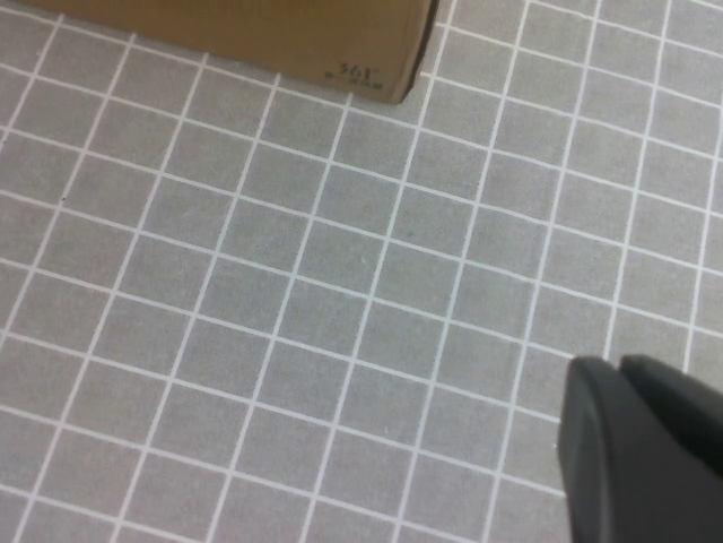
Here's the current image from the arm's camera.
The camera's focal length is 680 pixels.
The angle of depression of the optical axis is 73 degrees.
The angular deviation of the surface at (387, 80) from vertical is 1 degree.
